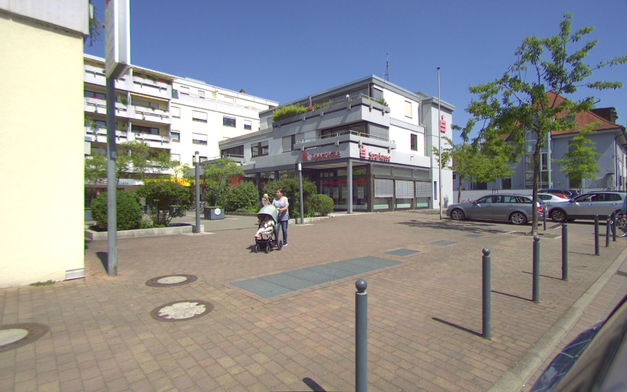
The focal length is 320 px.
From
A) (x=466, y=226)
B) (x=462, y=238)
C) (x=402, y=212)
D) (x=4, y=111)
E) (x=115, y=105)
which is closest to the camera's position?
(x=4, y=111)

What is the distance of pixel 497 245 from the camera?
9204 millimetres

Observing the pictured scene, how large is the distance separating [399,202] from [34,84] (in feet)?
76.1

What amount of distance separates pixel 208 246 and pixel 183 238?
2.50m

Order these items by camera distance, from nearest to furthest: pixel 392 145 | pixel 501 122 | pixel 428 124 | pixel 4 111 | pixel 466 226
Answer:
pixel 4 111 < pixel 501 122 < pixel 466 226 < pixel 392 145 < pixel 428 124

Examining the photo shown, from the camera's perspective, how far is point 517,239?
10.3 m

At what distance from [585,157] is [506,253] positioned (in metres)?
25.1

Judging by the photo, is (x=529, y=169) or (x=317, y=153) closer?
(x=317, y=153)

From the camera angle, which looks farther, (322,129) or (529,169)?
(529,169)

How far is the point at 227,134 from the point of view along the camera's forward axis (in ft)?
141

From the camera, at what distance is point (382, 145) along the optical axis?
2317 cm

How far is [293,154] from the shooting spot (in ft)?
79.7

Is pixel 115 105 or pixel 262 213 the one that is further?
pixel 262 213

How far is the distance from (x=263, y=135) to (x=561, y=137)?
3014 centimetres

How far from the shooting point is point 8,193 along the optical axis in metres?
4.73

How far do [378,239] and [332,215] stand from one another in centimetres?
859

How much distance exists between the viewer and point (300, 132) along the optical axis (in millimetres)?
26720

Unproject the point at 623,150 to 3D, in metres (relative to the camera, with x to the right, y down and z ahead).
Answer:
(33.68, -4.33, 34.75)

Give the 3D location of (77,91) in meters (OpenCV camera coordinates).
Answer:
(-3.81, -1.59, 5.32)

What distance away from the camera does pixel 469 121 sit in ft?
40.8

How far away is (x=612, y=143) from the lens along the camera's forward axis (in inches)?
1191

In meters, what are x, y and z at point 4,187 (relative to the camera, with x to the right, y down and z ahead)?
(-4.43, -0.06, 4.71)

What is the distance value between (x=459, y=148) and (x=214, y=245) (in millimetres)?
16558
